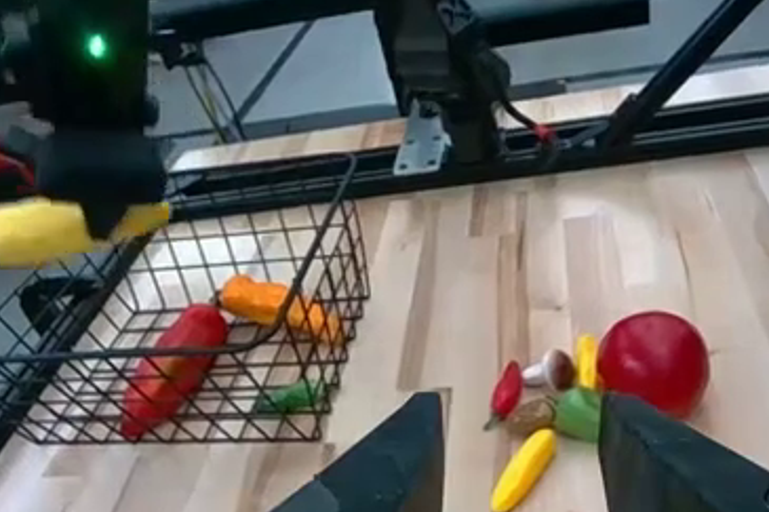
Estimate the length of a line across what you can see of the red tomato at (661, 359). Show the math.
Actual size ≈ 6.8 cm
Edge pixels: (603, 337), (709, 378)
Size in pixels = √((709 − 603)² + (378 − 337)²) = 114 px
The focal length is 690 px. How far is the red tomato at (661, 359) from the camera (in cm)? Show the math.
Depth = focal length × actual size / size in pixels = 690 × 6.8 / 114 = 41.2 cm
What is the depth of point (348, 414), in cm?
48.9
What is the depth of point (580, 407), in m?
0.426
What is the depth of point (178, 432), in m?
0.506
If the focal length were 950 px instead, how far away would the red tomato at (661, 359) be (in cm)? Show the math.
Depth = focal length × actual size / size in pixels = 950 × 6.8 / 114 = 56.7 cm
